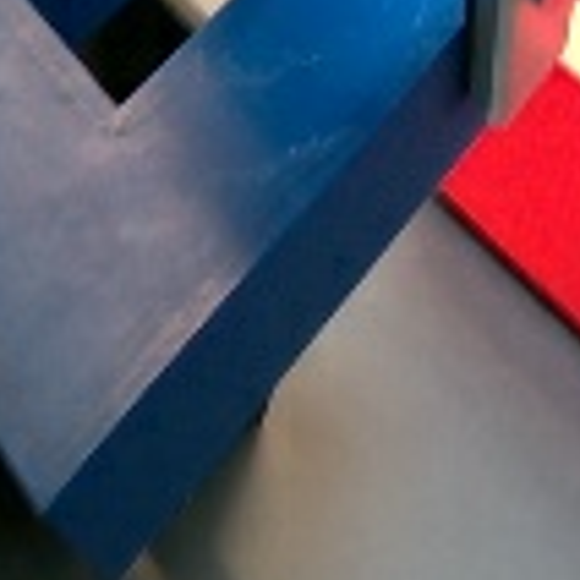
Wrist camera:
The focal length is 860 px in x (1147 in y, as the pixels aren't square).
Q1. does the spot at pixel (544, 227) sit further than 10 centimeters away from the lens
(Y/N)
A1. Y

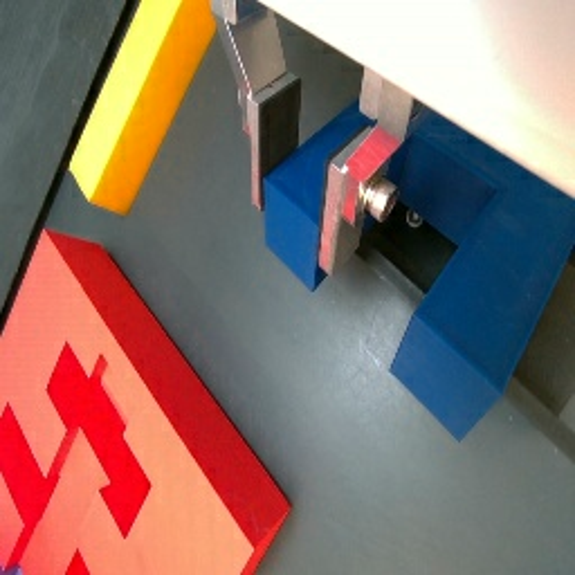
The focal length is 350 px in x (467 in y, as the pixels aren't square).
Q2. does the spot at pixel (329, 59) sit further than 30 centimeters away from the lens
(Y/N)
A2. N

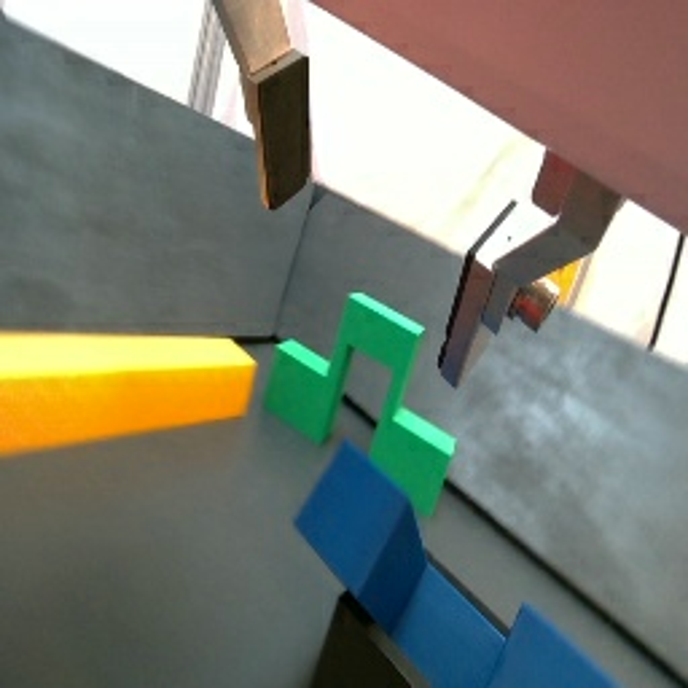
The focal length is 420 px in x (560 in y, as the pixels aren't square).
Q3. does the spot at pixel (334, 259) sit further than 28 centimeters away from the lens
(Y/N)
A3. Y

